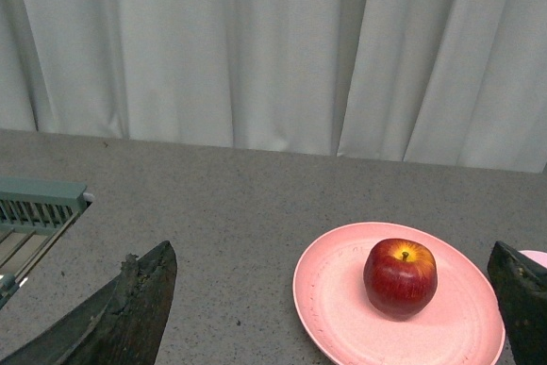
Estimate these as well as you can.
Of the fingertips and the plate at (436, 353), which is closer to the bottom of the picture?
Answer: the plate at (436, 353)
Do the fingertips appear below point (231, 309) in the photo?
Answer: no
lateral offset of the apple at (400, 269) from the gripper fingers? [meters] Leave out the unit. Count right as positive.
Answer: 0.097
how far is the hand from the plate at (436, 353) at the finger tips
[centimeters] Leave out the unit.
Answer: 34.6
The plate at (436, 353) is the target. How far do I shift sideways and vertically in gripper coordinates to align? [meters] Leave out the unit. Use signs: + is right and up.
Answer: [0.136, -0.273]
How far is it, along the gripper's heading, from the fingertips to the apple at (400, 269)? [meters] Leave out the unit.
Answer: 0.206
